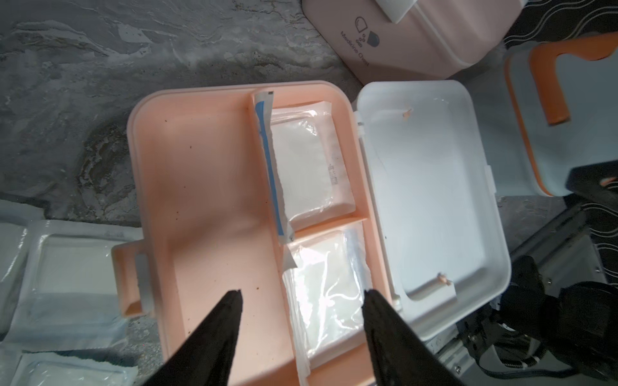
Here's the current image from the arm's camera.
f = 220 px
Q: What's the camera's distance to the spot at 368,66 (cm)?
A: 30 cm
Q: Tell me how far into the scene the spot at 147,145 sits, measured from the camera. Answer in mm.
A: 144 mm
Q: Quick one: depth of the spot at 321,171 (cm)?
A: 19 cm
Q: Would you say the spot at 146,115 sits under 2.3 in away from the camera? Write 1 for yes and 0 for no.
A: 0
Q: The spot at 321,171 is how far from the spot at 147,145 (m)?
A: 0.13 m
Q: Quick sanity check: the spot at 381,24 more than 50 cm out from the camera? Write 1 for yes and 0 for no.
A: 0
